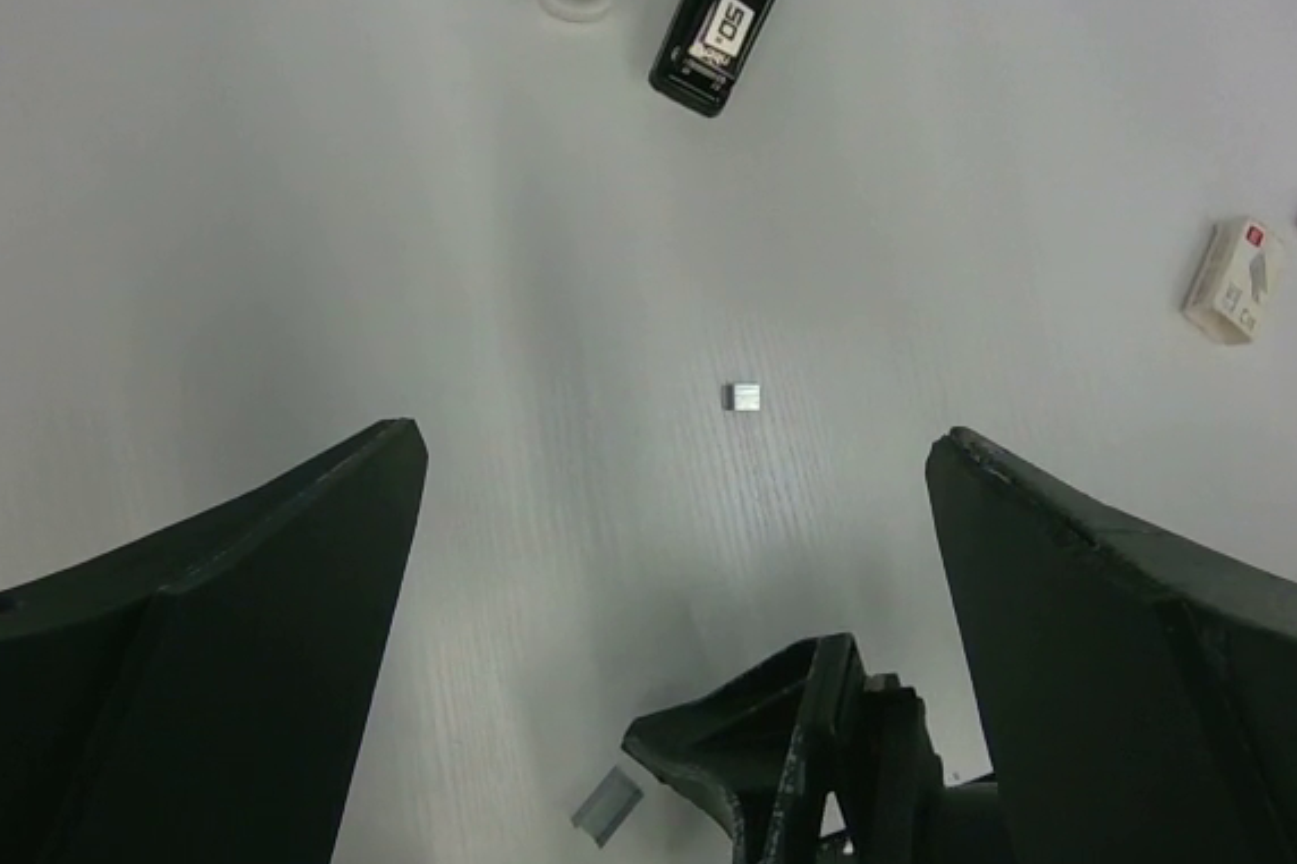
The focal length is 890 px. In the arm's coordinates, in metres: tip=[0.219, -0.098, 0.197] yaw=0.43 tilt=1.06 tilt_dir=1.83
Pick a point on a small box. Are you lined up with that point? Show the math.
Small box: at (1230, 295)
Spot straight below the gripper: (524, 469)
Offset right in the picture ≈ 0.320 m
Offset up in the picture ≈ 0.082 m
Picture right, in the arm's axes = (cos(yaw), sin(yaw)) = (cos(0.43), sin(0.43)) = (0.909, 0.417)
Picture up, in the arm's axes = (-sin(yaw), cos(yaw)) = (-0.417, 0.909)
Move = offset right · picture right + offset up · picture up = 0.320 · (0.909, 0.417) + 0.082 · (-0.417, 0.909) = (0.257, 0.208) m
Goal = tip + move = (0.219, -0.098) + (0.257, 0.208) = (0.476, 0.110) m
Length of the move = √(0.257² + 0.208²) = 0.331 m
Lined up (within 0.02 m)? 0.331 ≥ 0.02, so no
